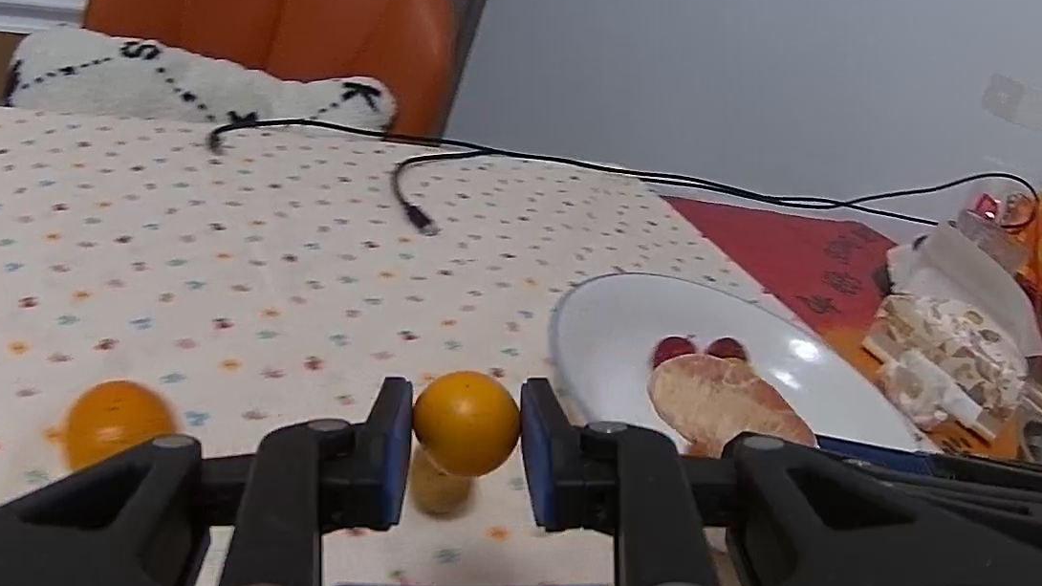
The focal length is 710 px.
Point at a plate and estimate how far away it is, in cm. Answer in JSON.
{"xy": [612, 319], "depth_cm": 35.4}
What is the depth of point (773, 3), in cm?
107.2
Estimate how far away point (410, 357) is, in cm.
32.0
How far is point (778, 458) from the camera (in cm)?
9.1
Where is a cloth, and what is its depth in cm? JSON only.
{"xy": [65, 69], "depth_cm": 70.0}
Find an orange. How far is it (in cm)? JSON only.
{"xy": [464, 414], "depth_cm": 14.6}
